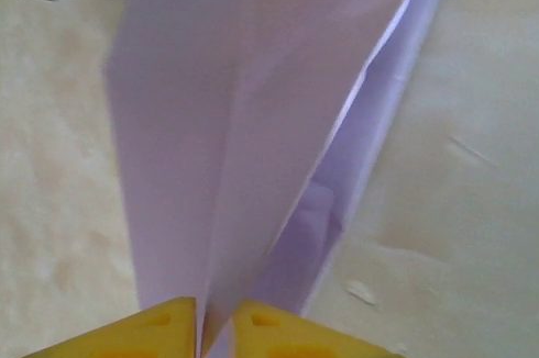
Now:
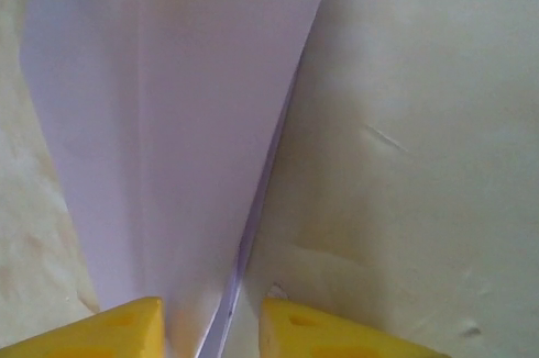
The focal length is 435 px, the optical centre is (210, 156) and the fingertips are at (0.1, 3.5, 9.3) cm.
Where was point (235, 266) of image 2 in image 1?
[318, 261]
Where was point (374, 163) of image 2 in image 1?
[459, 172]
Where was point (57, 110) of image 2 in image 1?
[136, 116]
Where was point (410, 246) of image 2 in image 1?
[493, 246]
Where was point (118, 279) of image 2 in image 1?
[173, 276]
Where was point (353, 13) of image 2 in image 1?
[446, 46]
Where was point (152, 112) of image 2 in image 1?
[239, 122]
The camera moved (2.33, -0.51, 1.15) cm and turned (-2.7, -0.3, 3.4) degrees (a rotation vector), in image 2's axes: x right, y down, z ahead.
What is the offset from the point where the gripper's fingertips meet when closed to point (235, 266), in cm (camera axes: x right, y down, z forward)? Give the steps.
Match in image 1: (318, 261)
Lens distortion: small
With the camera's turn undone = (318, 261) rotated by (2.7, 0.3, -3.4) degrees = (325, 233)
Shift in x = 325 − 235 = 90 px
Pixels from centre = 325 − 210 = 115 px
Depth = (focal length × move right − pixels from centre × move ahead) ÷ shift = (435 × 2.33 − 115 × 1.15) ÷ 90 = (1013.55 − 132.25) ÷ 90 = 881.3 ÷ 90 = 9.8 cm
Right of the camera = (x − centre x) × depth ÷ focal length = (235 − 210) × 9.8 ÷ 435 = 0.6 cm
Down from the camera = (y − centre y) × depth ÷ focal length = (266 − 156) × 9.8 ÷ 435 = 2.5 cm
Offset = (right, down, depth) − fingertips = (0.6, 2.5, 9.8) − (0.1, 3.5, 9.3) = (0.5, -1.0, 0.5) cm
Between the fingers? maybe
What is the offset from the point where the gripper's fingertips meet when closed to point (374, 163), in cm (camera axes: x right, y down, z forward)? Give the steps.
Match in image 1: (459, 172)
Lens distortion: small
With the camera's turn undone = (459, 172) rotated by (2.7, 0.3, -3.4) degrees = (462, 137)
Shift in x = 462 − 374 = 88 px
Pixels from centre = 462 − 210 = 252 px
Depth = (focal length × move right − pixels from centre × move ahead) ÷ shift = (435 × 2.33 − 252 × 1.15) ÷ 88 = (1013.55 − 289.8) ÷ 88 = 723.75 ÷ 88 = 8.2 cm
Right of the camera = (x − centre x) × depth ÷ focal length = (374 − 210) × 8.2 ÷ 435 = 3.1 cm
Down from the camera = (y − centre y) × depth ÷ focal length = (163 − 156) × 8.2 ÷ 435 = 0.1 cm
Offset = (right, down, depth) − fingertips = (3.1, 0.1, 8.2) − (0.1, 3.5, 9.3) = (3.0, -3.4, -1.1) cm
Between the fingers? no
